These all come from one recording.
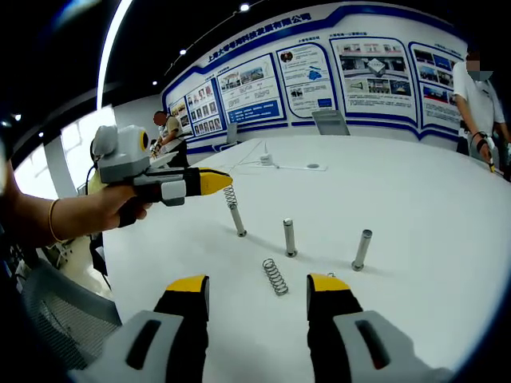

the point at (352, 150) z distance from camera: 601 mm.
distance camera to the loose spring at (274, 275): 196 mm.
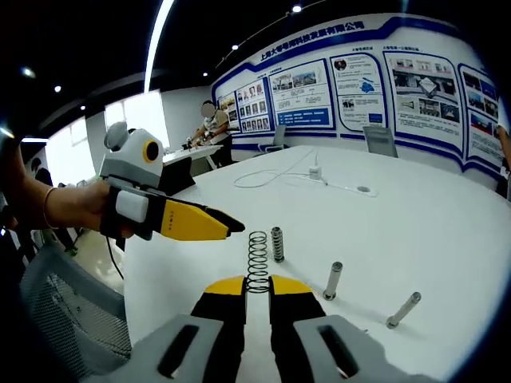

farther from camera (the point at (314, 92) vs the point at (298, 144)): The point at (298, 144).
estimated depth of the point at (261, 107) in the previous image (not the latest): 2296 mm.
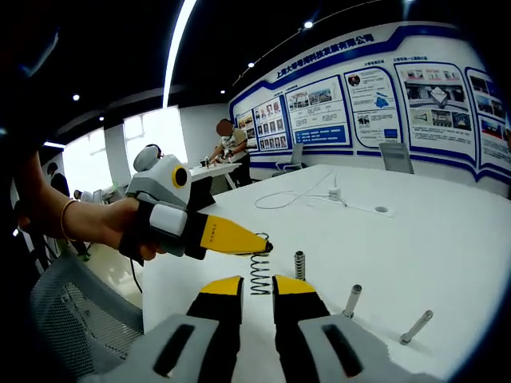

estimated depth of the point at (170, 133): 3781 mm.
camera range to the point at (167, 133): 3727 mm.
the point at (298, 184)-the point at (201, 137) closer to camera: The point at (298, 184).
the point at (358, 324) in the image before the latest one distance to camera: 119 mm.
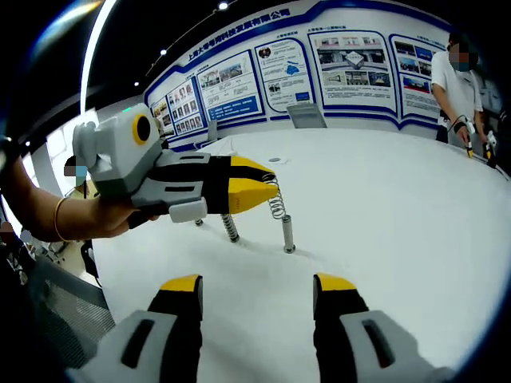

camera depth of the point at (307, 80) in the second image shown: 1951 mm.
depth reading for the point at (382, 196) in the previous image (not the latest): 473 mm.
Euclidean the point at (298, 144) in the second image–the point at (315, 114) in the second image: 625 mm.
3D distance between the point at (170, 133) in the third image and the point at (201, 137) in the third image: 897 mm.
